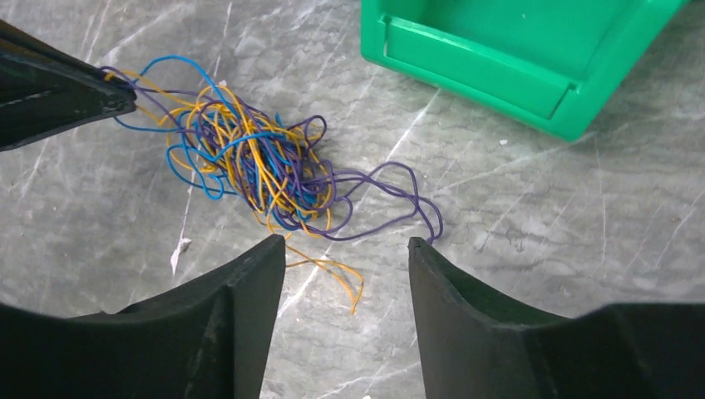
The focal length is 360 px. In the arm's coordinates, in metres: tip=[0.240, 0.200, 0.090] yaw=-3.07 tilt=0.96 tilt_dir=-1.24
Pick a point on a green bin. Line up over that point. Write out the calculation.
Green bin: pixel (532, 70)
Going straight down, the gripper lands at: (394, 233)
Error right in the image ≈ 0.076 m
Error up in the image ≈ 0.077 m
Image right, in the arm's axes = (cos(yaw), sin(yaw)) = (cos(-3.07), sin(-3.07)) = (-0.997, -0.072)
Image up, in the arm's axes = (-sin(yaw), cos(yaw)) = (0.072, -0.997)
Move = error right × image right + error up × image up = 0.076 × (-0.997, -0.072) + 0.077 × (0.072, -0.997) = (-0.070, -0.082) m
Target = tip + move = (0.240, 0.200) + (-0.070, -0.082) = (0.170, 0.118) m
Distance to move = √((-0.070)² + (-0.082)²) = 0.108 m
Lined up before moving (within 0.02 m)? 0.108 ≥ 0.02, so no
